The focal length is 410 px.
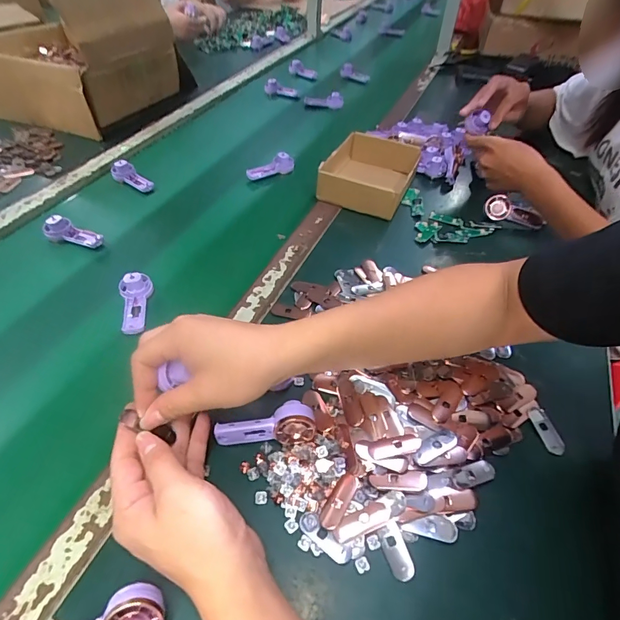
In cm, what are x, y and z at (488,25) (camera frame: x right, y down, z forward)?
(62.3, -99.5, 141.9)

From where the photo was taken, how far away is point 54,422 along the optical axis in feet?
1.387

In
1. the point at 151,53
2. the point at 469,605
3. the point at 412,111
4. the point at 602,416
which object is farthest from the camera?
the point at 412,111

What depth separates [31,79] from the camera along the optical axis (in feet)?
2.390

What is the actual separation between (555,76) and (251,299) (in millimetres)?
1225

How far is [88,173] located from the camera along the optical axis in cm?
70.6

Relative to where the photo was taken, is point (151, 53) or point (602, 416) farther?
point (151, 53)

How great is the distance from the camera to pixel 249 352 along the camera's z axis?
1.044 ft

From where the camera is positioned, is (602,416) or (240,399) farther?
(602,416)

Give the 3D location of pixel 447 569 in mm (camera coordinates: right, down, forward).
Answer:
(111, 209, 329)

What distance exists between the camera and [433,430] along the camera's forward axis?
0.396m

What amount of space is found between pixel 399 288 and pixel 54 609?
37.9 cm

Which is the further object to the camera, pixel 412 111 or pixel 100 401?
pixel 412 111

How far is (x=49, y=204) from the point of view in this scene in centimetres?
65.9

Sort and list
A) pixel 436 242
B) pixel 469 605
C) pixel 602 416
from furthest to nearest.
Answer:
pixel 436 242 → pixel 602 416 → pixel 469 605

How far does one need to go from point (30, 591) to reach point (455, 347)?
1.339 feet

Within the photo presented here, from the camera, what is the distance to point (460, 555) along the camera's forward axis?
33.5 cm

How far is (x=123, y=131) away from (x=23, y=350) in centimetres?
54.3

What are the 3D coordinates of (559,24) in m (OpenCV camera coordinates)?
(0.696, -0.795, 1.132)

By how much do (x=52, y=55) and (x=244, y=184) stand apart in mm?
610

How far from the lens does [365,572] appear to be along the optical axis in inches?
12.82

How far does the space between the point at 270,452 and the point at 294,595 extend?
0.115 m

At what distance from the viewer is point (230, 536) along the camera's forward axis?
10.80 inches
